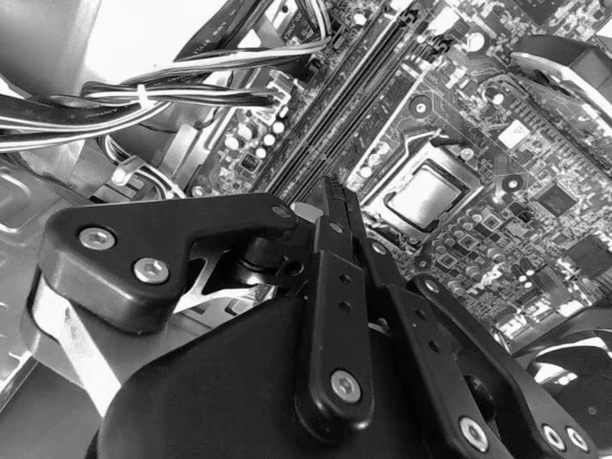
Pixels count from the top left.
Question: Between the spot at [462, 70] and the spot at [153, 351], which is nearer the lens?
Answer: spot at [153, 351]

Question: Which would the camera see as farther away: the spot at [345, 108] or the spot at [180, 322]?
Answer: spot at [180, 322]

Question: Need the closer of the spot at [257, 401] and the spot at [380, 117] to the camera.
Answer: spot at [257, 401]

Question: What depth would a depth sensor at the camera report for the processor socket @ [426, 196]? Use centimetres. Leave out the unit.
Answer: 22.4

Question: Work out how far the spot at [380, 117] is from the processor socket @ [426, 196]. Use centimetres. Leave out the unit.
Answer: 5.5

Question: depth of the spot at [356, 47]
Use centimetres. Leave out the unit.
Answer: 18.1

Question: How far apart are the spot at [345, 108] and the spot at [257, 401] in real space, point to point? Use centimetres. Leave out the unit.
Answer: 16.7

